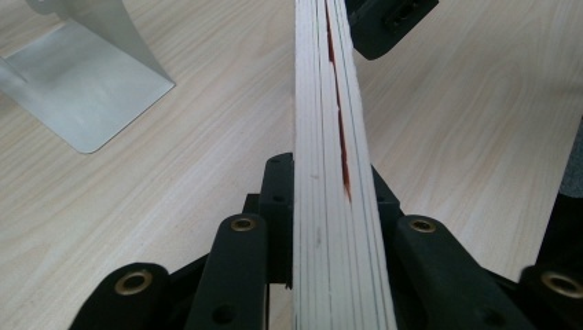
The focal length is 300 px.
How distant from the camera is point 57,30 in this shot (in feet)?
0.874

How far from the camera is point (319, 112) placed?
0.094m

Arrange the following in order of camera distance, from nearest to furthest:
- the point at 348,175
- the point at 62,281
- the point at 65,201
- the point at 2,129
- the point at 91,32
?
the point at 348,175 < the point at 62,281 < the point at 65,201 < the point at 2,129 < the point at 91,32

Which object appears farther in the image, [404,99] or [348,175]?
[404,99]

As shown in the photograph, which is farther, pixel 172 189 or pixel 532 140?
pixel 532 140

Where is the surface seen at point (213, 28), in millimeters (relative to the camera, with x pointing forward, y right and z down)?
(275, -72, -127)

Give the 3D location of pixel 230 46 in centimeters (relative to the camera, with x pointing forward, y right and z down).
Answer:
(26.4, -5.4, -10.6)

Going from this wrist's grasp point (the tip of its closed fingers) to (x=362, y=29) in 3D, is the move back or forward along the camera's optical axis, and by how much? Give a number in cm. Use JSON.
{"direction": "forward", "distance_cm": 2.7}

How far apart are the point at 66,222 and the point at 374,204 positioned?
19.6cm

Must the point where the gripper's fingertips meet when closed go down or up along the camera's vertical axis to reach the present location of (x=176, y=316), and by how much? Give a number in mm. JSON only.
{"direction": "down", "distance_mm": 25}

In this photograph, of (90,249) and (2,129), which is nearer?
(90,249)

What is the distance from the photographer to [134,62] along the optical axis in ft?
0.819

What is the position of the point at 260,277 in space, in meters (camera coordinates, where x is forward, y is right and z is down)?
(0.058, -0.006, 0.022)

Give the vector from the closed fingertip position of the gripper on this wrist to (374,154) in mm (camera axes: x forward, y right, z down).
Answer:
(102, 50, -15)

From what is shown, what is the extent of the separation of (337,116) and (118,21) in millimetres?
211

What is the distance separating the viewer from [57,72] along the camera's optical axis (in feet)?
0.798

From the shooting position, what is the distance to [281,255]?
82 millimetres

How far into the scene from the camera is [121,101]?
0.230m

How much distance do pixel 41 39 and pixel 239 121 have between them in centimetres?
20.1

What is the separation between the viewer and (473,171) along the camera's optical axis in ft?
0.692

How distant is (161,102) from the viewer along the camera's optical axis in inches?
9.12

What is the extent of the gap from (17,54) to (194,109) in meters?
0.167

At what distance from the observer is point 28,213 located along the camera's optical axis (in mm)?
186

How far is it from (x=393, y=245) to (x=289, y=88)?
18.8 centimetres

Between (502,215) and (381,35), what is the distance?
0.478ft

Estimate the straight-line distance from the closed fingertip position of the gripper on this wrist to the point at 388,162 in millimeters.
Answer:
115

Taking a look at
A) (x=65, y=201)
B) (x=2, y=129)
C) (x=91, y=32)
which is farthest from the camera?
(x=91, y=32)
